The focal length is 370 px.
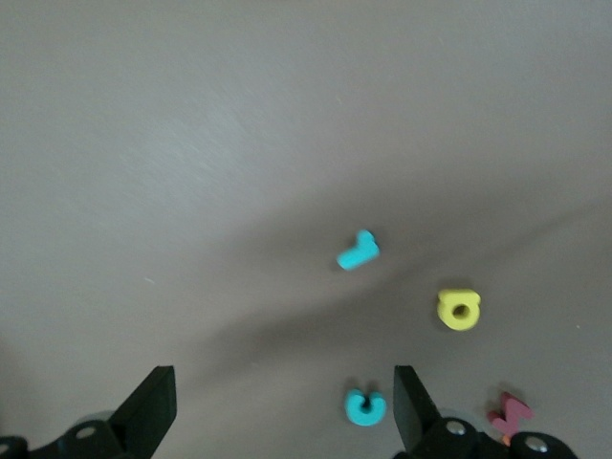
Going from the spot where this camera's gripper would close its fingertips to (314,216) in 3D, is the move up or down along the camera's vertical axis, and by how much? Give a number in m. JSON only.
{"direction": "up", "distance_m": 0.073}

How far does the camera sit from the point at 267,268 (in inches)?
9.11

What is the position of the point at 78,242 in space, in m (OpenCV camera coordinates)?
(-0.139, 0.005, 0.222)

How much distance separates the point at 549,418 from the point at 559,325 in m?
0.068

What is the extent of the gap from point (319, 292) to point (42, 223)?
17.3 centimetres

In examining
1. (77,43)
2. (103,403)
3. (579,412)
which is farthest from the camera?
(579,412)

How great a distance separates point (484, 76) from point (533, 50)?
0.111 ft

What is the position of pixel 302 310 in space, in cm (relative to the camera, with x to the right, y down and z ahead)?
(-0.4, 4.9, 23.6)

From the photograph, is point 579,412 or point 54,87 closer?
point 54,87

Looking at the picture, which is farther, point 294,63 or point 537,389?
point 537,389

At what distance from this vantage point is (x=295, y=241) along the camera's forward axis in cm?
23.0

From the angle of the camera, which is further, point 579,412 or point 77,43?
point 579,412

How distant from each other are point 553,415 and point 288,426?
0.609 feet

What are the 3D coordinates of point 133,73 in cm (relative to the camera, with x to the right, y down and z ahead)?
(-10.1, -9.3, 21.2)

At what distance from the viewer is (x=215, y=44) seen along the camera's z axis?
213 mm

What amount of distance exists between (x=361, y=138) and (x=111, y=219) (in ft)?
0.522

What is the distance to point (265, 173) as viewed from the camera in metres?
0.224

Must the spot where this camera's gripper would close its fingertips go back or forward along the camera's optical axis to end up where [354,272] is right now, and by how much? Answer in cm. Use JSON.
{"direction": "forward", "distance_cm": 7.1}

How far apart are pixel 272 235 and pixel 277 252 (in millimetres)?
11

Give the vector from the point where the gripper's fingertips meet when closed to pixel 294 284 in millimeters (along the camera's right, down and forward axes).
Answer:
(1, -30, 69)

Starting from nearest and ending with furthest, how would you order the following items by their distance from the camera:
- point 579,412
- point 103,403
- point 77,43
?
point 77,43 < point 103,403 < point 579,412

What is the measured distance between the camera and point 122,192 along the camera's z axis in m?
0.220

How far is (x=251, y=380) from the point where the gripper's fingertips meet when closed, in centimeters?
8.7

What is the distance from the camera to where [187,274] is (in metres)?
0.229

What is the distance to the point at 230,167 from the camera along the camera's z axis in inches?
8.75

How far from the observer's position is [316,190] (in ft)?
0.746

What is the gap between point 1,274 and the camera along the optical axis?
222 mm
